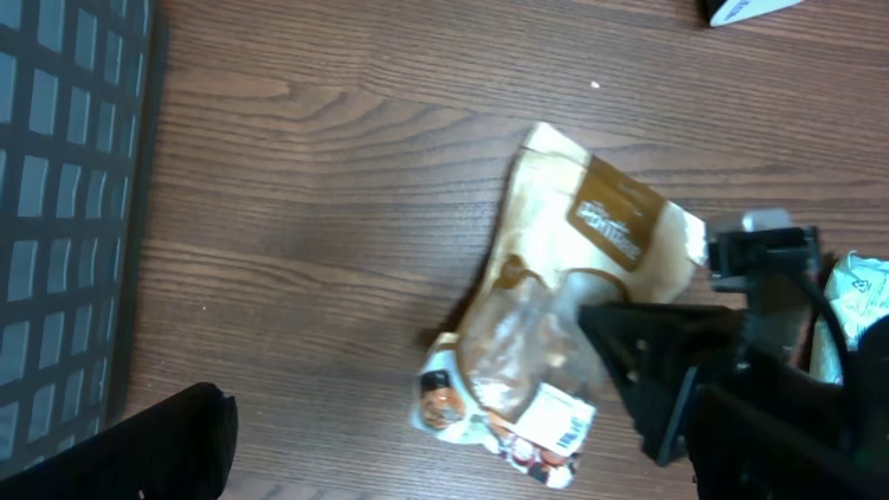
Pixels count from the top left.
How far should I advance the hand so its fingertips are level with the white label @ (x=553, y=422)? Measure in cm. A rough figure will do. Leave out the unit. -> 15
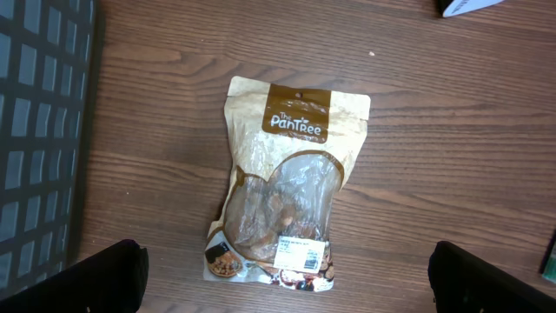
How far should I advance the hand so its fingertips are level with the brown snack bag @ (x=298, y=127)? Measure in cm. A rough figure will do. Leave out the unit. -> 21
